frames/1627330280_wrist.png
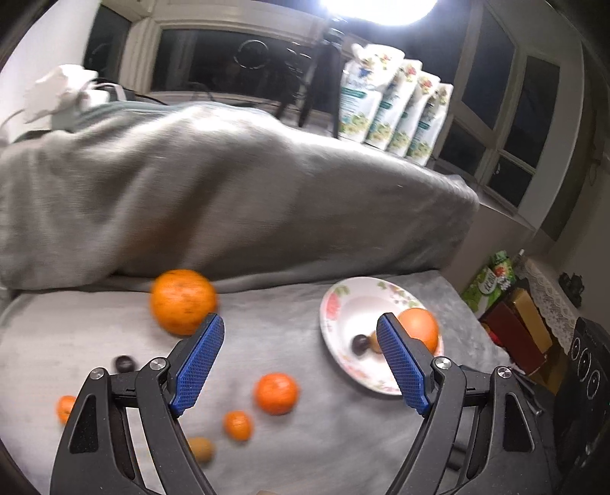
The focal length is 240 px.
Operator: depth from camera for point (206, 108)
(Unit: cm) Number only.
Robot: 19.2
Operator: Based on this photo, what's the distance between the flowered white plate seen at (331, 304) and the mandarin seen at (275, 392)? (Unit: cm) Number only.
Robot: 13.4
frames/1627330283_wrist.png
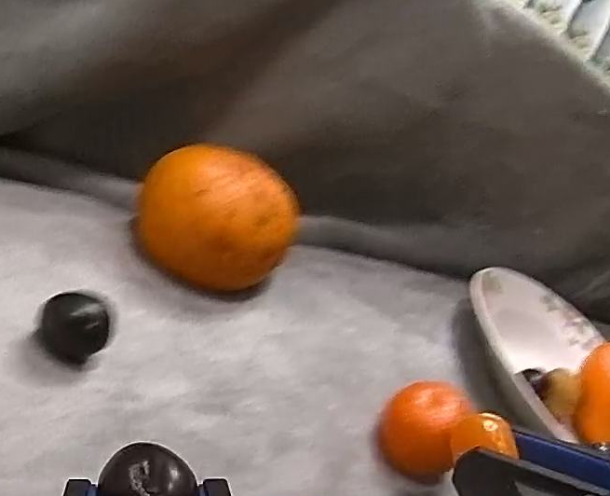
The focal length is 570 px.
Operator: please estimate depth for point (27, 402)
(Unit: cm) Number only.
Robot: 16.7
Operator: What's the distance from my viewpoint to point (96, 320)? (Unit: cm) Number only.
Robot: 18.6
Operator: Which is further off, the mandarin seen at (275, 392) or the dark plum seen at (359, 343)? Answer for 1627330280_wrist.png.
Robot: dark plum
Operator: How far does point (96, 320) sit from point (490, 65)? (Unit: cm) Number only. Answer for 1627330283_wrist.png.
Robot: 26.6
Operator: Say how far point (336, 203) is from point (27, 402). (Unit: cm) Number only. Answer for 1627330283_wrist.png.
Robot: 23.5
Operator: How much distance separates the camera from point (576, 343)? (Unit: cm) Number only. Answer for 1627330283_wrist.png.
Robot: 39.8
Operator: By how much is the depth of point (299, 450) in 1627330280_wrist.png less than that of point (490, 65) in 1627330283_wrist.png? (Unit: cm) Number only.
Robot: 16.3
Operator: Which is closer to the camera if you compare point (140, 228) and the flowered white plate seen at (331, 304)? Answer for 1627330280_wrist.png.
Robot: point (140, 228)
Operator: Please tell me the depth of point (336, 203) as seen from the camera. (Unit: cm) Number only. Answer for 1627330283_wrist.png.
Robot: 35.9
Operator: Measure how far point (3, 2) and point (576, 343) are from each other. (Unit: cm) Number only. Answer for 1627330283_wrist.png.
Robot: 41.9
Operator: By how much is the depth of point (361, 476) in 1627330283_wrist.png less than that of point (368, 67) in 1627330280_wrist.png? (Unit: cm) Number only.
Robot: 12.2
